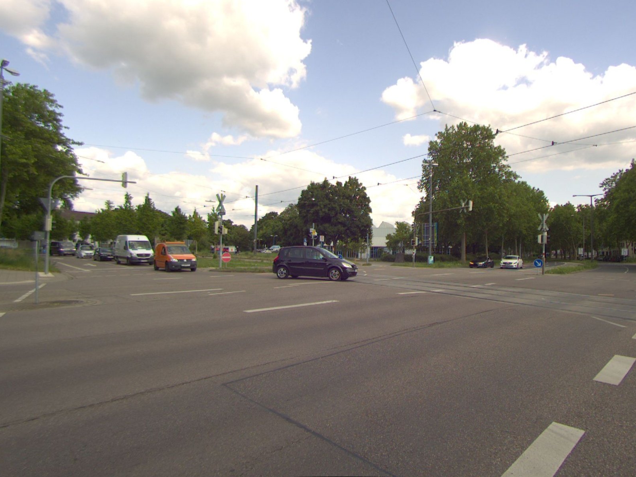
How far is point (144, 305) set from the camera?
9.26 metres

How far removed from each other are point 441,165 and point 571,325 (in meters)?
45.1

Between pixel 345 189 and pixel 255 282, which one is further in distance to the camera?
pixel 345 189

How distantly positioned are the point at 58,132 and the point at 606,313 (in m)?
37.1

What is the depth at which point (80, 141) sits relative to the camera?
32736 millimetres

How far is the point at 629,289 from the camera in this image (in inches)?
563

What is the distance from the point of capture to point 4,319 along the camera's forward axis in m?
7.57

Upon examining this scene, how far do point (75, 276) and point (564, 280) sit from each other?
22865 mm

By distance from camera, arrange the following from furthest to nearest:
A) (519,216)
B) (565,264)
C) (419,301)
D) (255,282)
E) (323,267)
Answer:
(519,216) > (565,264) > (323,267) > (255,282) > (419,301)

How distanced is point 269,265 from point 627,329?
1509 centimetres

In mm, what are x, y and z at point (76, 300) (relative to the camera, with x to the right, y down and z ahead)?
(-5888, 1463, 9977)

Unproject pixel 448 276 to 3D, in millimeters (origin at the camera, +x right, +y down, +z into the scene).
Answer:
(7067, 1960, 20600)

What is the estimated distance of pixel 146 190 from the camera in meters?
42.7

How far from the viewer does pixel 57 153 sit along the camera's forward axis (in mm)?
30999

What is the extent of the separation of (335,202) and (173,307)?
4990cm

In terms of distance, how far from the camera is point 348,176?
63.3 metres

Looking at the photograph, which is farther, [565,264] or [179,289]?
[565,264]

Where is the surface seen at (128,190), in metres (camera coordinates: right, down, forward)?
(-22.63, -5.53, 48.57)

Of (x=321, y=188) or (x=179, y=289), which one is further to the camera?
(x=321, y=188)

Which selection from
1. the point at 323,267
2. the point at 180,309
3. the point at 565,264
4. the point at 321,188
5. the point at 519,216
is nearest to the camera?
the point at 180,309

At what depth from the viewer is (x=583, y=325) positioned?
23.3 ft

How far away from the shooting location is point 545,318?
25.7 ft

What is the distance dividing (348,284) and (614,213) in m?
62.0
